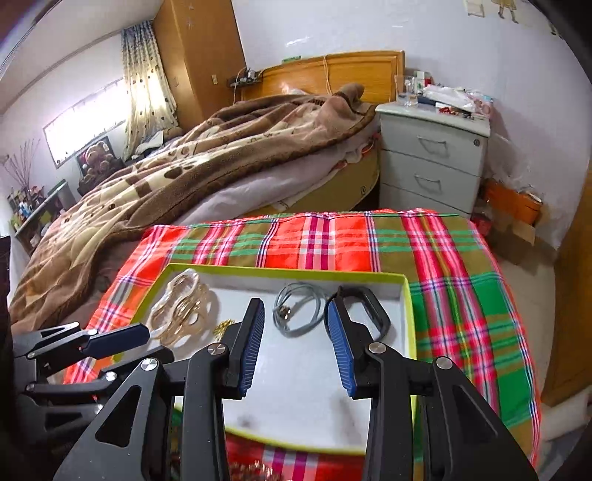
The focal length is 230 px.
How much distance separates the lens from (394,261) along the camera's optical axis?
23.9cm

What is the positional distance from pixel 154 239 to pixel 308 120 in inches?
31.53

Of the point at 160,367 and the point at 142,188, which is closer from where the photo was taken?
the point at 160,367

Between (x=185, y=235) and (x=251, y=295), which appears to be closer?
(x=251, y=295)

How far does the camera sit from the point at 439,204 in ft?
2.233

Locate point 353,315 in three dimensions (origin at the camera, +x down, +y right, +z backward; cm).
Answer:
(6.3, 5.6, -20.4)

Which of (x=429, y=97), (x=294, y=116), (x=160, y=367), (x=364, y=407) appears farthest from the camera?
(x=294, y=116)

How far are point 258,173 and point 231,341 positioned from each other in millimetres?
520

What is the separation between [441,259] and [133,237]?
1.909 feet

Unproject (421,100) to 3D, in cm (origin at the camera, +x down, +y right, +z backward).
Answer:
(-55.7, 47.9, -62.3)

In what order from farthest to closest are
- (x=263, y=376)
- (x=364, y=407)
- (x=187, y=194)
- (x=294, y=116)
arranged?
1. (x=294, y=116)
2. (x=187, y=194)
3. (x=263, y=376)
4. (x=364, y=407)

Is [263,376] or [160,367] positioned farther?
[263,376]

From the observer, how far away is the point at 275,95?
112.9cm

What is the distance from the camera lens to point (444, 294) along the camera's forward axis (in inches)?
7.71

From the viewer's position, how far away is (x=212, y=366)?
0.221ft

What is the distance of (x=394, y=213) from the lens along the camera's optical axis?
302mm

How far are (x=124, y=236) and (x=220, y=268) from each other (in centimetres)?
35.8

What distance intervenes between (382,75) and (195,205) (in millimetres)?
1053

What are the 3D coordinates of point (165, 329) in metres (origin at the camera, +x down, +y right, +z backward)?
(0.079, -0.125, -0.186)

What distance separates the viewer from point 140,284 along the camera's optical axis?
0.940 feet

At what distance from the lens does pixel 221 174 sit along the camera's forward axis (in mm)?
538

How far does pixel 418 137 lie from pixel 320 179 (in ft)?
1.207

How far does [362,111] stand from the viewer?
716 millimetres
